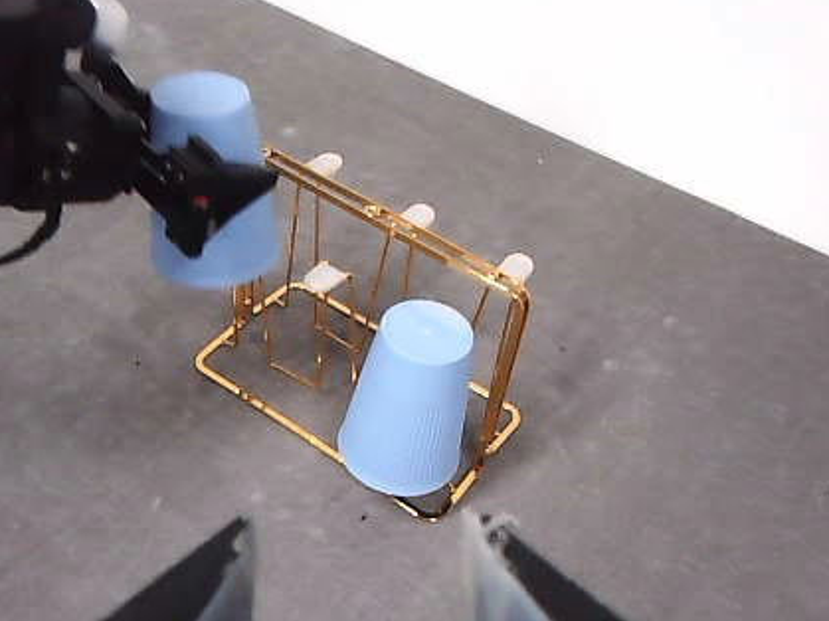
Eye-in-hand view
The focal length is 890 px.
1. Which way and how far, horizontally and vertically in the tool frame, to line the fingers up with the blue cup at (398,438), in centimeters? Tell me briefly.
Go 1.3 centimeters right and 16.2 centimeters down.
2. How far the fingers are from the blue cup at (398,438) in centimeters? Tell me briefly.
Around 40.3 centimeters to the blue cup at (398,438).
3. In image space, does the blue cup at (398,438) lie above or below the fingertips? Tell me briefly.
In the picture, the blue cup at (398,438) is above the fingertips.
